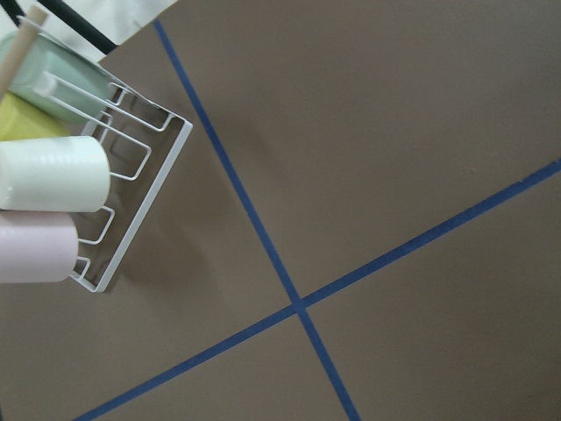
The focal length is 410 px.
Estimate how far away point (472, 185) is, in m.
0.371
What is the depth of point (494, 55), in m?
0.384
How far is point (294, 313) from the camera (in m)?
0.401
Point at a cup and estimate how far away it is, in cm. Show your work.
Location: (55, 174)
Edges: (55, 138), (55, 210)
Apparent size = 210 - 138 = 72 px
Actual size: about 6.5 cm
Distance = focal length * actual size / apparent size = 410 * 6.5 / 72 = 37.0 cm
